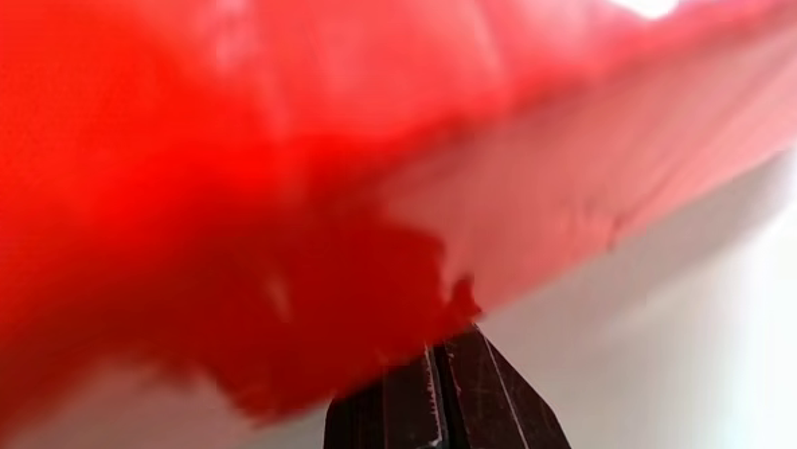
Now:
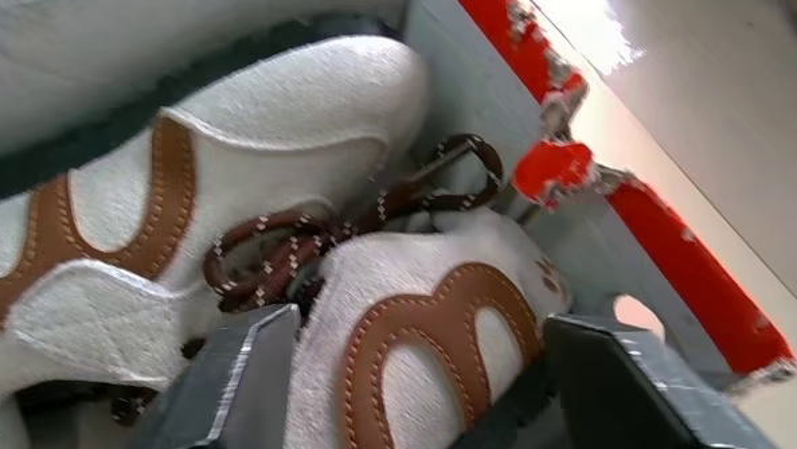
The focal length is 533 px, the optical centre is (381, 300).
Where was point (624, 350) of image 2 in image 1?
on the gripper
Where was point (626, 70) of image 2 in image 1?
out of view
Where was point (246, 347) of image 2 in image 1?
moved
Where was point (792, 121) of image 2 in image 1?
out of view
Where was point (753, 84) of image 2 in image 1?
out of view
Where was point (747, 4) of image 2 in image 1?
out of view
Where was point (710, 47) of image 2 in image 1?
out of view
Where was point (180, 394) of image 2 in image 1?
on the gripper
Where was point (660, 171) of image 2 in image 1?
out of view
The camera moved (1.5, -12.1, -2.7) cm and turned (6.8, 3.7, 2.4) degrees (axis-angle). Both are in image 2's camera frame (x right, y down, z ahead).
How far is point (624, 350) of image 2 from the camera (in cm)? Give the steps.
Same point in image 1: it moves with the camera, so can't triangulate
Depth ~ 7.6 cm
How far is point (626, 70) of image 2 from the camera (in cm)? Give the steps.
Same point in image 1: out of view, so can't triangulate
Depth ~ 25.3 cm
